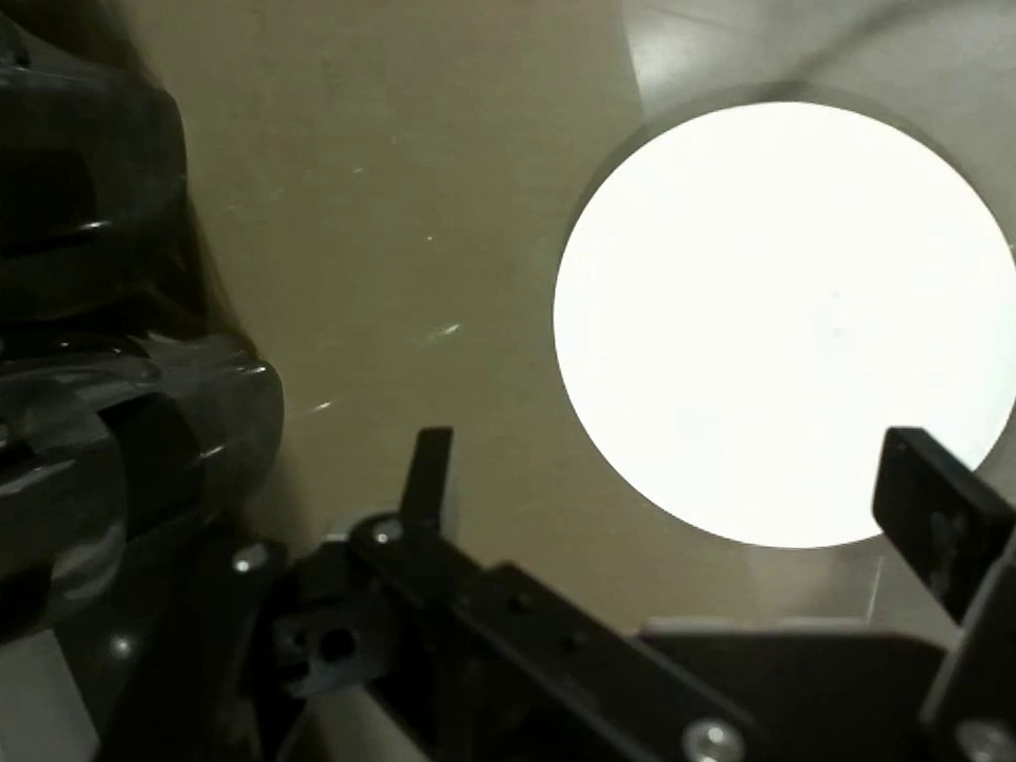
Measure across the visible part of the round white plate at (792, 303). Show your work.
Physical size ≈ 21.1 cm
Edges: (599, 449), (975, 192)
Size in pixels = sqrt((975 - 599)^2 + (449 - 192)^2) = 455 px
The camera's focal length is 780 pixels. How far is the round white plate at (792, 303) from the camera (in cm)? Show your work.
Depth = focal length * physical size / size in pixels = 780 * 21.1 / 455 = 36.2 cm
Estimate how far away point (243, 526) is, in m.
0.595
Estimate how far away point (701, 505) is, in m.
0.404
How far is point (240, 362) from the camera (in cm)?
52.8
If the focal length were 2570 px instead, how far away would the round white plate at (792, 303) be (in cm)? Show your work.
Depth = focal length * physical size / size in pixels = 2570 * 21.1 / 455 = 119.2 cm
